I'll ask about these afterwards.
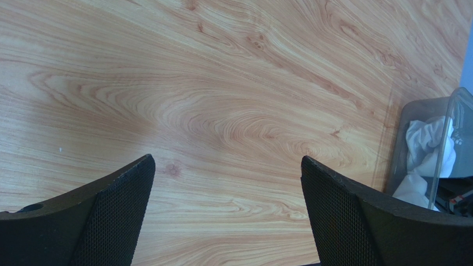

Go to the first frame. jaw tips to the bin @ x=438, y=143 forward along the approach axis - 0.171 m
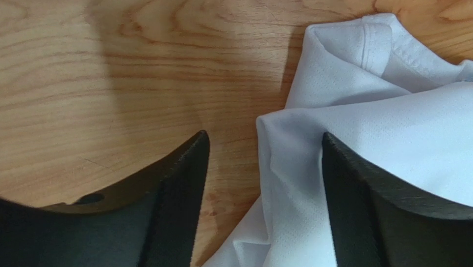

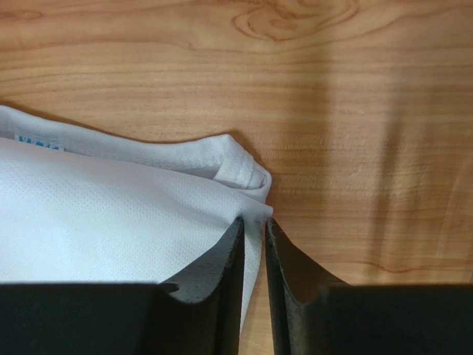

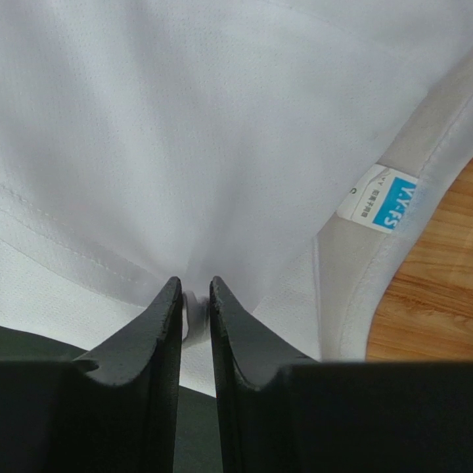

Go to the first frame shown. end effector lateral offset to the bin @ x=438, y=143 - 0.352 m right
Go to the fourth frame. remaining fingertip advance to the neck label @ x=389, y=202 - 0.039 m
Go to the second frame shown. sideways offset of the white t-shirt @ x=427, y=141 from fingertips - 0.080 m right
